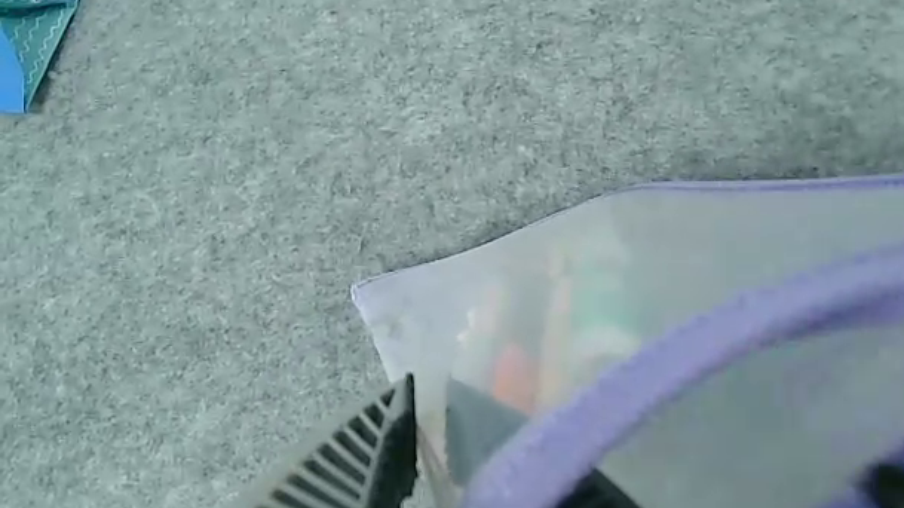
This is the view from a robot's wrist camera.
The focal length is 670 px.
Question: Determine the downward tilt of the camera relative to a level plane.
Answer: Approximately 67°.

